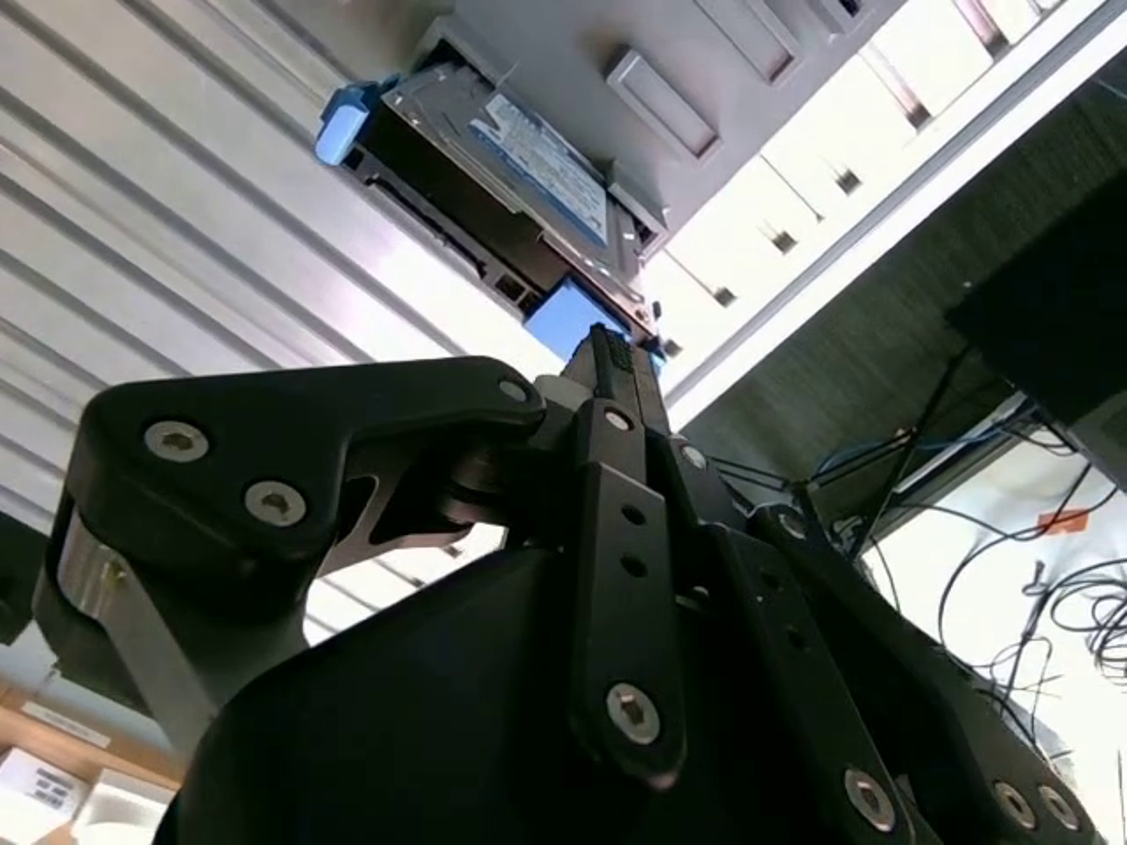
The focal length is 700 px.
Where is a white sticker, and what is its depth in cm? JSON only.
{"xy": [573, 194], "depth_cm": 25.0}
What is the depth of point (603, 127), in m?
0.314
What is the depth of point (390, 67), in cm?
31.1
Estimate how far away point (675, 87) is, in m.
0.304
